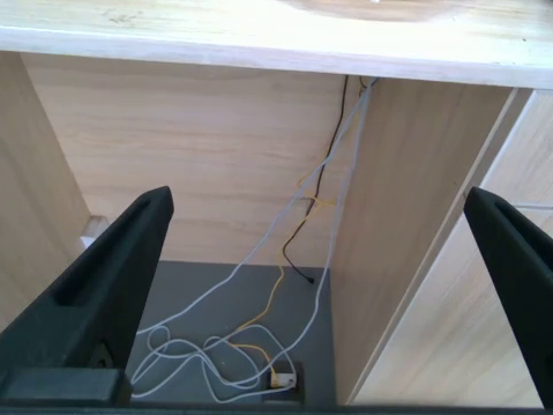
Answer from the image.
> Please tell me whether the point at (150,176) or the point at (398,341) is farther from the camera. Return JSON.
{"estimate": "point at (150,176)"}
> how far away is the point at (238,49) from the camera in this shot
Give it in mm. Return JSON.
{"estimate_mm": 273}
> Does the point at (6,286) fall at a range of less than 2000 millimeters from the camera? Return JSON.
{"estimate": true}
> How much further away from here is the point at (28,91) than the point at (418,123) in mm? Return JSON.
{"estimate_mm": 357}
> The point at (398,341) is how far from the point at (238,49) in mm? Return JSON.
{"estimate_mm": 521}
